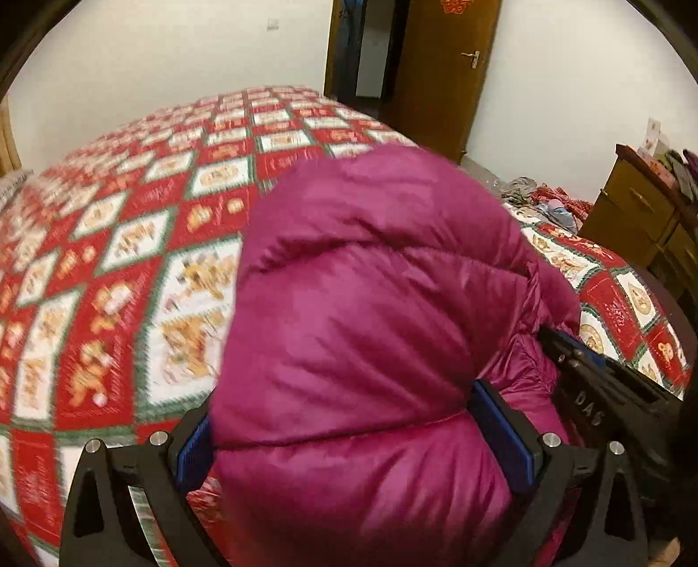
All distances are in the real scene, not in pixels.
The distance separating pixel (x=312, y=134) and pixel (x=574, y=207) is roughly 141.6 centimetres.
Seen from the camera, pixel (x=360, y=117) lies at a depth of 53.3 centimetres.
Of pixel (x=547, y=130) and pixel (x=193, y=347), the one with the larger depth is pixel (x=547, y=130).
